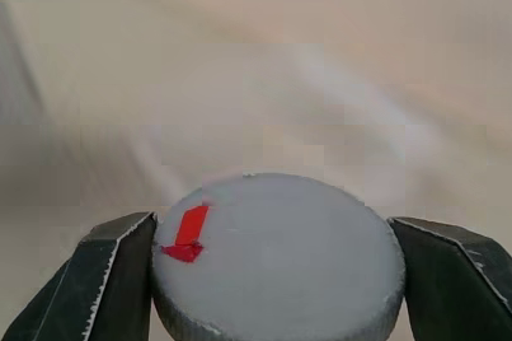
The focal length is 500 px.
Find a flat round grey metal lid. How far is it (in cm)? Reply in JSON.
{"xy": [278, 272], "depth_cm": 8.9}
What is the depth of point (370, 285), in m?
0.087
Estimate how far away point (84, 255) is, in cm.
7.6
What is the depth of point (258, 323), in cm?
8.0
